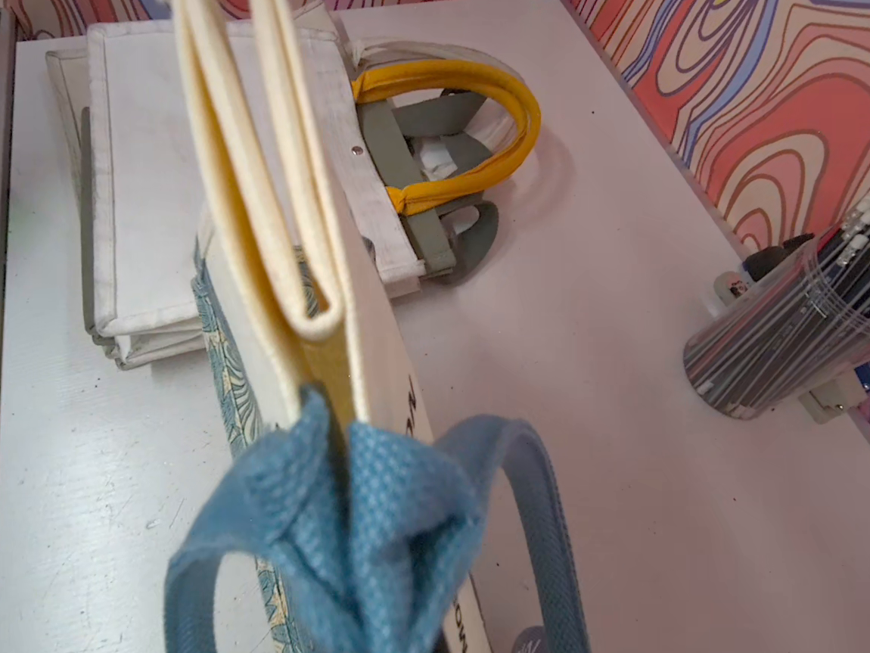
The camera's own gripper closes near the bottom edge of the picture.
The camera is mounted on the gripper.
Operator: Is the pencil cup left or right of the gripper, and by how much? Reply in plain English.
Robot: Seen from the wrist camera, the pencil cup is offset from the fingertips by 11.2in to the right.
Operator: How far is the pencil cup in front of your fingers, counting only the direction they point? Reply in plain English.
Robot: The forward offset of the pencil cup from the gripper's fingertips along the approach axis is 10.6in.
